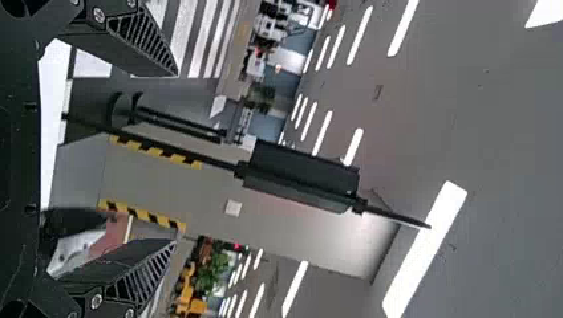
Does the camera see the point at (417,272) from a shorter distance than the point at (511,207)? Reply YES or NO.
NO

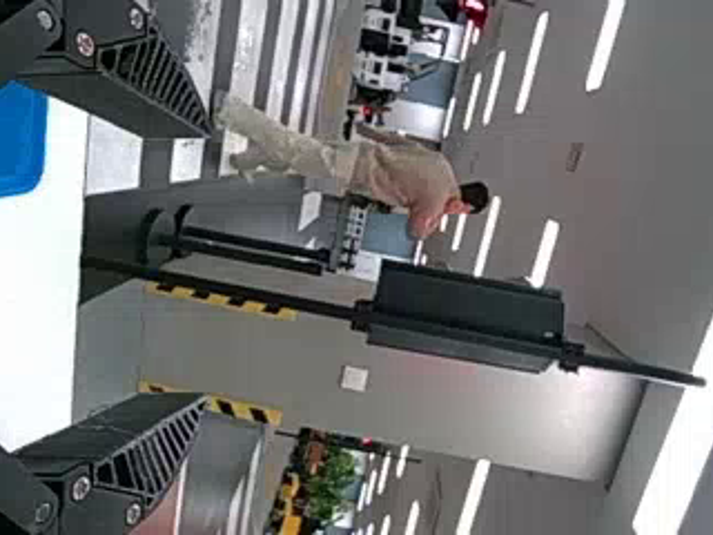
Does the camera see the point at (206,59) from a shorter distance than the point at (344,117)? Reply YES or NO.
YES

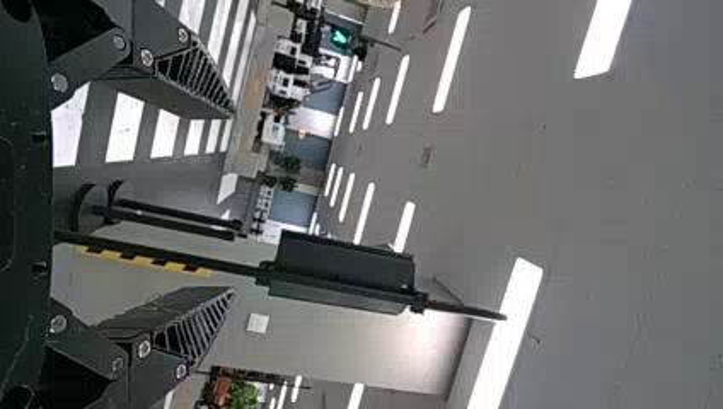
Does the camera see the point at (524,247) from a shorter distance than the point at (439,217)? Reply YES or NO.
YES

